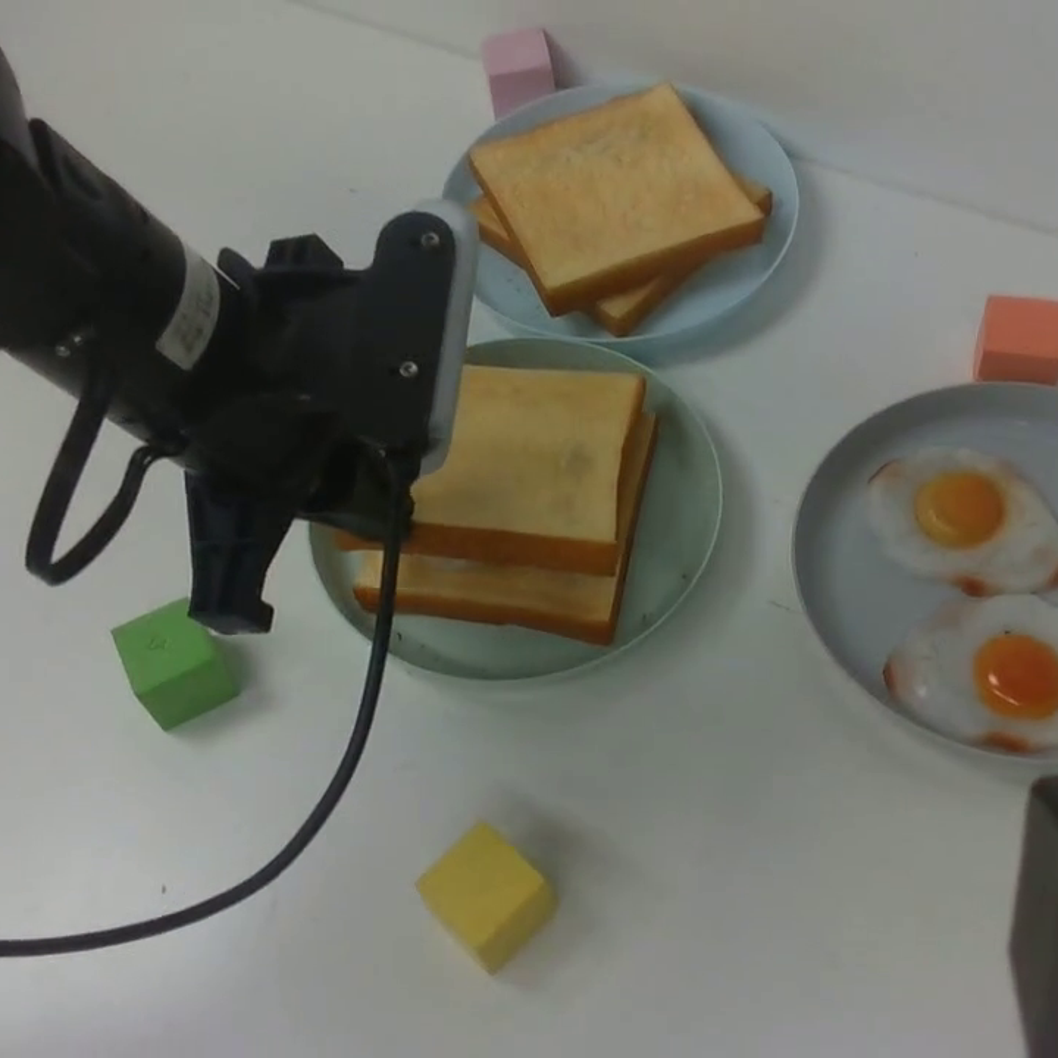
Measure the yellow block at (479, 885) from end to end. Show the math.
Real size ≈ 4.4 cm
Edge pixels: (447, 852), (528, 937)
Size in the image = √((528 − 447)² + (937 − 852)²) = 117 px
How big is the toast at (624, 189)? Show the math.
Real size ≈ 11.5 cm
Edge pixels: (511, 234), (717, 154)
Size in the image = √((717 − 511)² + (234 − 154)²) = 221 px
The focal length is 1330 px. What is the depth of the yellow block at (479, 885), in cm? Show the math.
Distance from the camera = focal length × real size / size in the image = 1330 × 4.4 / 117 = 50.0 cm
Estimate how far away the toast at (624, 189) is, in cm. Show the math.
Distance from the camera = focal length × real size / size in the image = 1330 × 11.5 / 221 = 69.2 cm
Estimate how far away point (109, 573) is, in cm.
61.7
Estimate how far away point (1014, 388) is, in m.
0.605
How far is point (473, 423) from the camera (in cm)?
59.0
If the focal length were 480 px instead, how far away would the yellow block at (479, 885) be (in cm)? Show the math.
Distance from the camera = focal length × real size / size in the image = 480 × 4.4 / 117 = 18.1 cm
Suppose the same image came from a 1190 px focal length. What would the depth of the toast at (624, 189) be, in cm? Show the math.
Distance from the camera = focal length × real size / size in the image = 1190 × 11.5 / 221 = 61.9 cm
